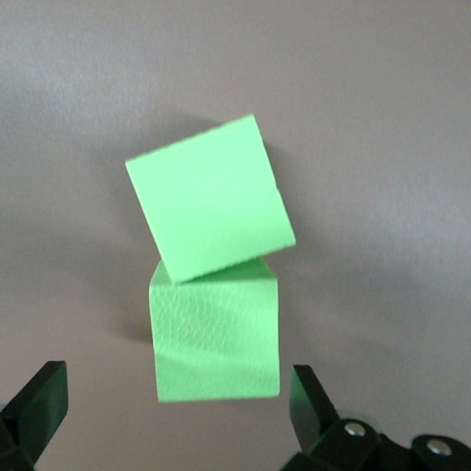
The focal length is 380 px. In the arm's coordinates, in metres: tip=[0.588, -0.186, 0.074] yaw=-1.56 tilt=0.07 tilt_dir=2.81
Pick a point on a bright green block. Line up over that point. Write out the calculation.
Bright green block: pixel (207, 193)
Spot straight below the gripper: (181, 367)
Offset right in the image ≈ 0.014 m
Offset up in the image ≈ 0.081 m
Image right, in the arm's axes = (cos(yaw), sin(yaw)) = (cos(-1.56), sin(-1.56)) = (0.011, -1.000)
Image up, in the arm's axes = (-sin(yaw), cos(yaw)) = (1.000, 0.011)
Move = offset right × image right + offset up × image up = 0.014 × (0.011, -1.000) + 0.081 × (1.000, 0.011) = (0.081, -0.013) m
Goal = tip + move = (0.588, -0.186) + (0.081, -0.013) = (0.669, -0.199) m
Distance to move = √(0.081² + (-0.013)²) = 0.082 m
Already lined up (within 0.02 m)? 0.082 ≥ 0.02, so no
